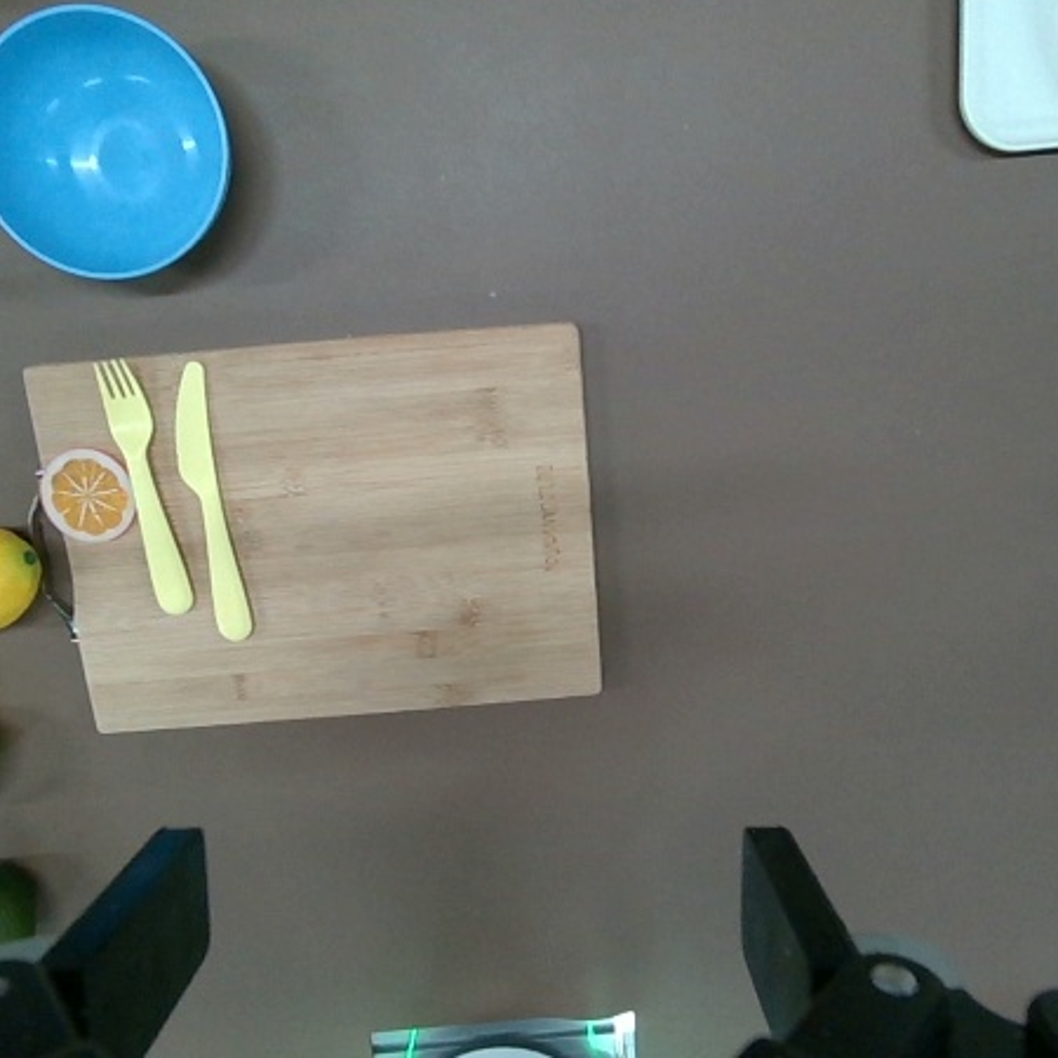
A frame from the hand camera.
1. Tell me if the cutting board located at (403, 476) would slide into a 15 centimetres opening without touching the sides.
no
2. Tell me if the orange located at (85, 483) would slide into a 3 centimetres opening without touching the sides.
no
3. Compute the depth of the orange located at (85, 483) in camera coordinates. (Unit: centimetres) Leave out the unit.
54.7
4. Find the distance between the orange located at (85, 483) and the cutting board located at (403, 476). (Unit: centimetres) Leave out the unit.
19.1
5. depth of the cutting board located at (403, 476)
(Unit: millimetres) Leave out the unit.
554
